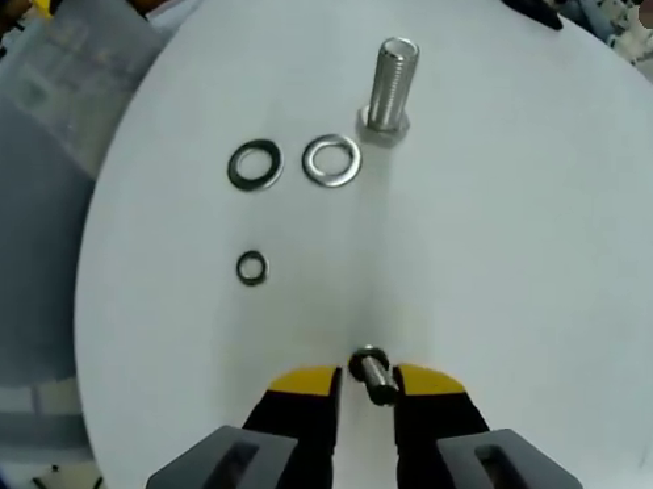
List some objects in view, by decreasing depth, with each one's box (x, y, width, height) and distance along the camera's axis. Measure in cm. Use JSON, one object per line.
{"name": "metal washer", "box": [227, 139, 57, 53], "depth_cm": 15.6}
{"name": "metal washer", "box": [302, 134, 59, 54], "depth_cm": 15.4}
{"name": "large silver bolt", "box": [359, 37, 60, 110], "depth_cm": 14.7}

